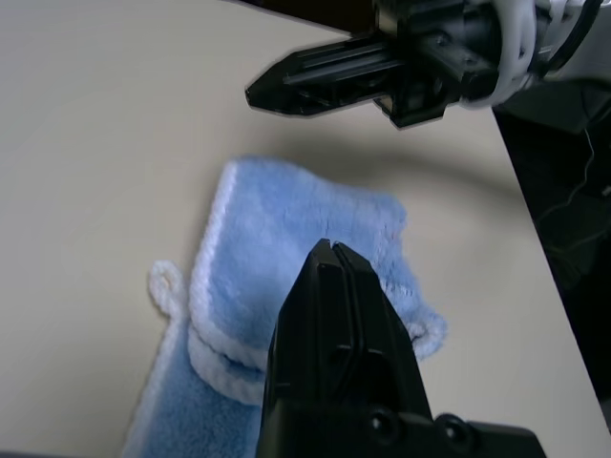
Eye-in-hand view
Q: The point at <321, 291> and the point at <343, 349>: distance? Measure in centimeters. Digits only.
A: 1.8
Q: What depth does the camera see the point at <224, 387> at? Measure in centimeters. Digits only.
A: 18.2
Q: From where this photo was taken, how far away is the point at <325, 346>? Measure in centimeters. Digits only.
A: 8.0
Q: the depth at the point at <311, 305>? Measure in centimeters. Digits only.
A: 9.2
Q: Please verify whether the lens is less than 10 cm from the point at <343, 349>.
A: yep
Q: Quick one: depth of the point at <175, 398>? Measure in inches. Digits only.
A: 7.0
